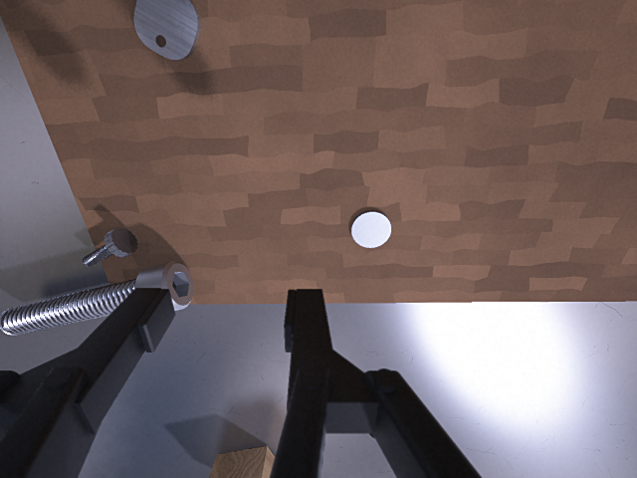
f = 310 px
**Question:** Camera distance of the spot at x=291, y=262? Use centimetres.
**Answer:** 16.4 cm, roughly.

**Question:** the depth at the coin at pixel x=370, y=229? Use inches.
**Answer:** 5.9 in or so.

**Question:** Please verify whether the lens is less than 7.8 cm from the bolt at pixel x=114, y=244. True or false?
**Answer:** false

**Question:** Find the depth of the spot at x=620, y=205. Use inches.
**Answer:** 5.6 in from the camera.

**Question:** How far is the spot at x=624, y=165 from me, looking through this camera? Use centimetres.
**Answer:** I'd say 13.5 cm.

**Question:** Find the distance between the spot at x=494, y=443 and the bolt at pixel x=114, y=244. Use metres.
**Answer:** roughly 0.279 m

